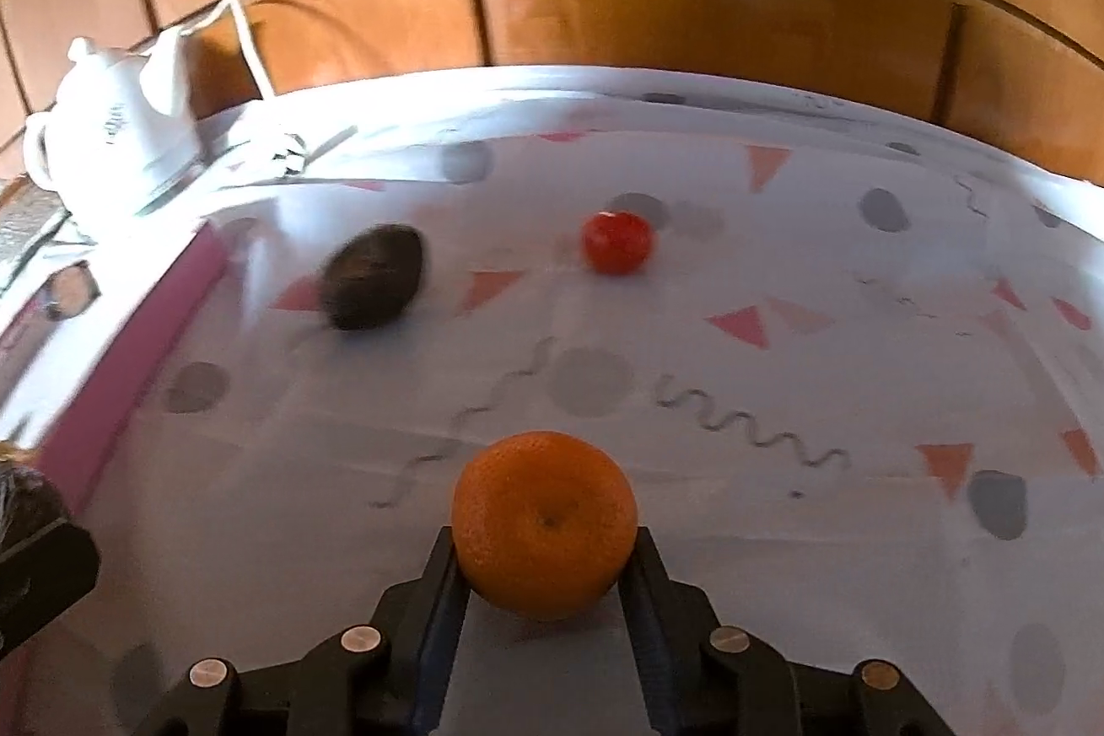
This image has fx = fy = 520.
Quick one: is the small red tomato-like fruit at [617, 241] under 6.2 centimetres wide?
Yes.
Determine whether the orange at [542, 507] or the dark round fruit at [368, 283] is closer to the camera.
The orange.
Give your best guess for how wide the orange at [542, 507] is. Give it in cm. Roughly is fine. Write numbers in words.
Four centimetres.
